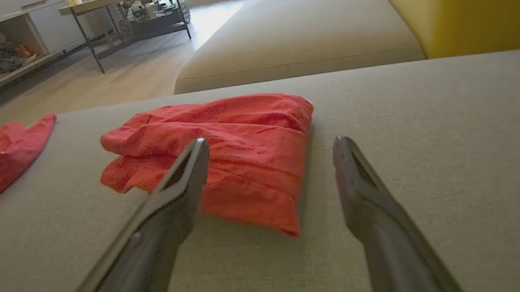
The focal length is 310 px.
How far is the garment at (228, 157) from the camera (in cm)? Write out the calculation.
Actual size ≈ 16.3 cm
Endpoints: (102, 144), (303, 166)
Size in the image = √((303 − 102)² + (166 − 144)²) = 202 px
Depth = focal length × actual size ÷ size in the image = 310 × 16.3 ÷ 202 = 25.0 cm
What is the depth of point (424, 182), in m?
0.23
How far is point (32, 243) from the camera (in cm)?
27.7
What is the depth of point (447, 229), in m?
0.20
